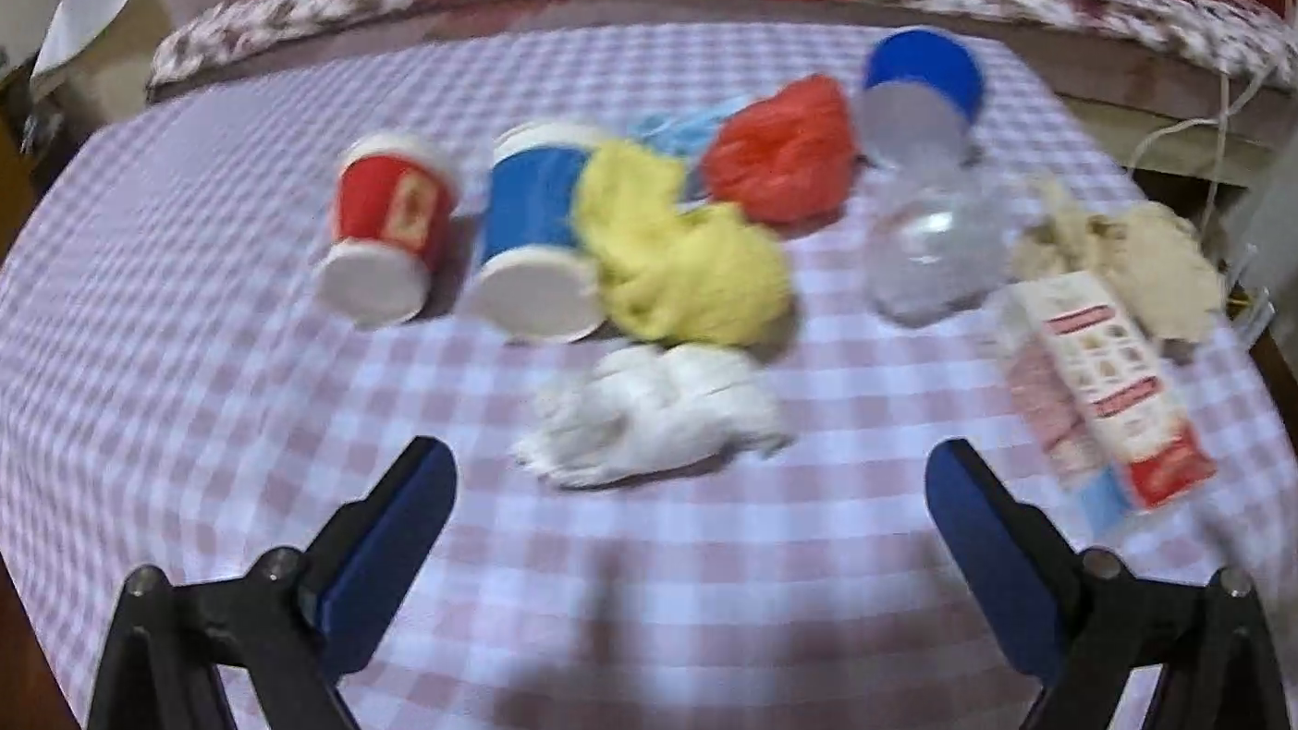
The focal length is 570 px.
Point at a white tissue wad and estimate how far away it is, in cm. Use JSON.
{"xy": [650, 428], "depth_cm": 17.5}
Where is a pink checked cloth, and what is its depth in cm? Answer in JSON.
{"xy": [702, 622], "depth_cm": 15.3}
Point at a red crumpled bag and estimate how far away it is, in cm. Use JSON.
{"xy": [778, 160], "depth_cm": 26.2}
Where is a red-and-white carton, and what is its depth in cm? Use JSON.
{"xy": [1103, 400], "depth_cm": 15.9}
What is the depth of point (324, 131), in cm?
41.4
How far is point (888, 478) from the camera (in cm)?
18.5
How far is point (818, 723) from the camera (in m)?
0.125
